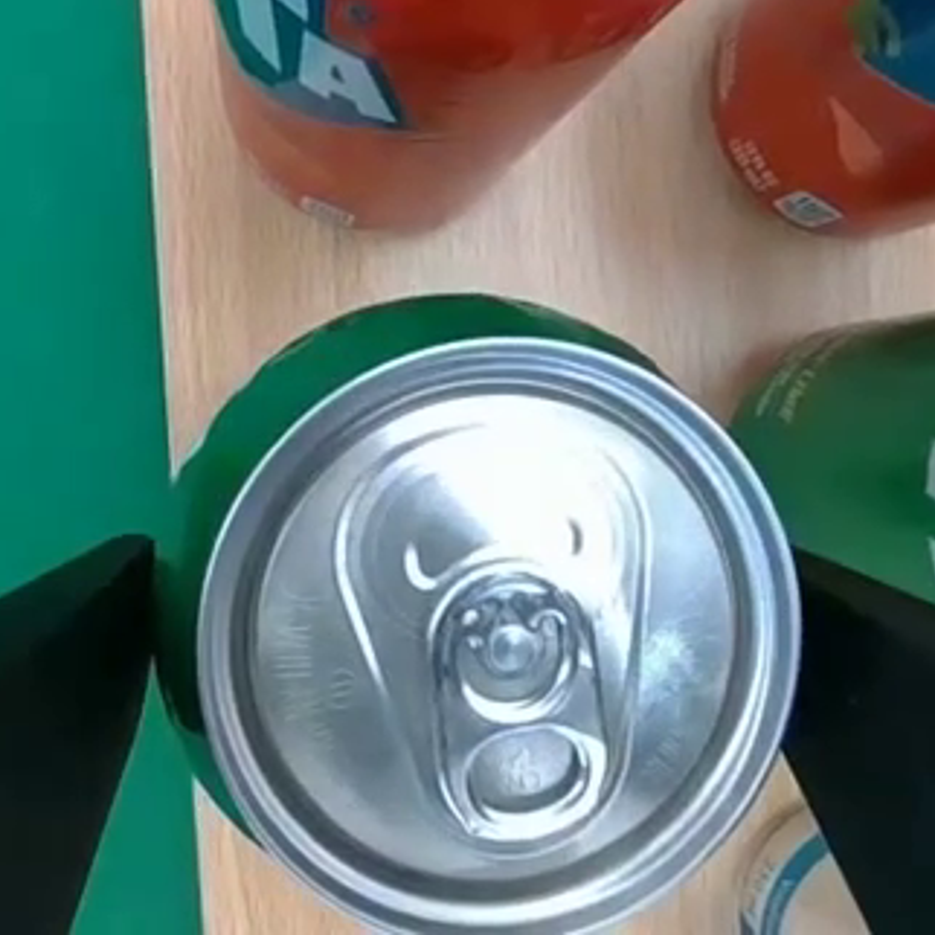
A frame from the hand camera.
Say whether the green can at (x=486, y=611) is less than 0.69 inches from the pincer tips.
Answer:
Nope.
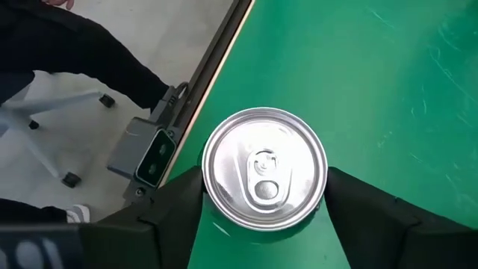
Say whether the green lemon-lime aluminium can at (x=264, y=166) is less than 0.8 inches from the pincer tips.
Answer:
Yep.
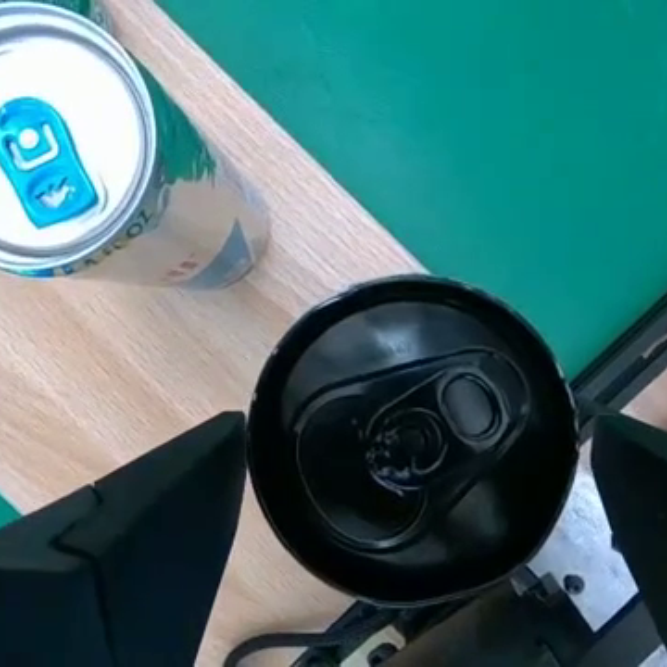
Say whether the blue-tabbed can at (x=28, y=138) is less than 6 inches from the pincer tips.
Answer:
Yep.
